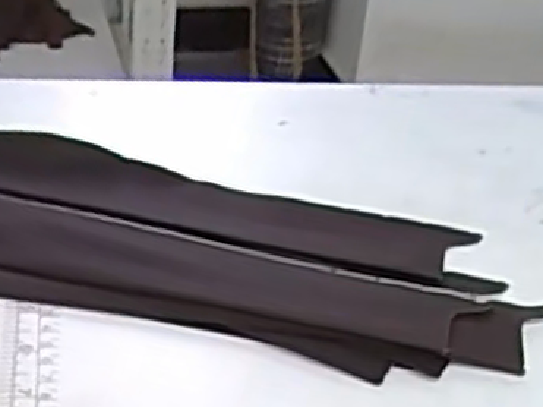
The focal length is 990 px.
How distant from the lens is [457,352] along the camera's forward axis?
40.6cm

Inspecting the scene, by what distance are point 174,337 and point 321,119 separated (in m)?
0.240

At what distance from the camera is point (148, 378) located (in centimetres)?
38.4

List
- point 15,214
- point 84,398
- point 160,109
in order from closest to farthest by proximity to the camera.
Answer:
point 84,398
point 15,214
point 160,109

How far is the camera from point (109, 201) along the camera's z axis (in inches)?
18.66

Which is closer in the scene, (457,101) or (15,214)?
(15,214)

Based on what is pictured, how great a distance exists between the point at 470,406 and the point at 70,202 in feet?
0.678

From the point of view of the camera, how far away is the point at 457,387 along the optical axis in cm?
39.5

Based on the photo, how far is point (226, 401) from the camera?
37.8cm

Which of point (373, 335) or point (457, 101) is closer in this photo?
point (373, 335)

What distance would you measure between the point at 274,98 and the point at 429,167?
12.7cm

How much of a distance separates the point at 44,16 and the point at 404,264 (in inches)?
66.53

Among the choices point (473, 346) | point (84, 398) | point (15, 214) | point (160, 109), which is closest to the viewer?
point (84, 398)

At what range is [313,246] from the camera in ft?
1.509

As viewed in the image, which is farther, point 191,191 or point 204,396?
point 191,191

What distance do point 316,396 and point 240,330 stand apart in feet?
0.146

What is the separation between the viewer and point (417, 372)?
396mm

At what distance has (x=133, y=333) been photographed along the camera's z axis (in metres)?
0.405

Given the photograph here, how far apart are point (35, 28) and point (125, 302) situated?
167.6 centimetres

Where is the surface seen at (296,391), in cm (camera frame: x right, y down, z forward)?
(0.9, 7.3, 38.5)

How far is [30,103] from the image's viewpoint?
1.929ft

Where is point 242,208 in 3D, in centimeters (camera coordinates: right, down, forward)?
(-1.5, 0.3, 48.9)

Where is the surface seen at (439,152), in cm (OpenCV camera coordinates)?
(9.4, -2.8, 55.9)
